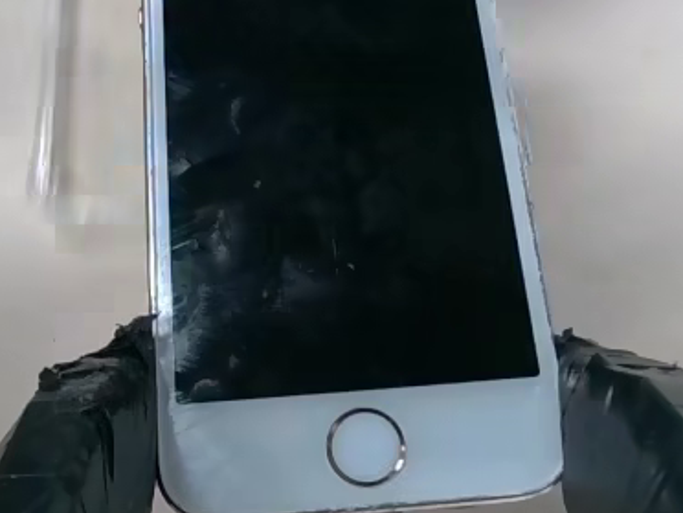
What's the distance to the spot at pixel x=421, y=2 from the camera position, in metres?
It's about 0.116 m away.

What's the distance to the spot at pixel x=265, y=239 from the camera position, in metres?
It's about 0.101 m away.

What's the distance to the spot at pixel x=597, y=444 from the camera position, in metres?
It's about 0.084 m away.

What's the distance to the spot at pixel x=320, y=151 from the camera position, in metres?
It's about 0.107 m away.

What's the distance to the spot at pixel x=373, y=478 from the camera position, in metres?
It's about 0.091 m away.

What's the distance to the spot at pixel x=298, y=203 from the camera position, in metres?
It's about 0.104 m away.

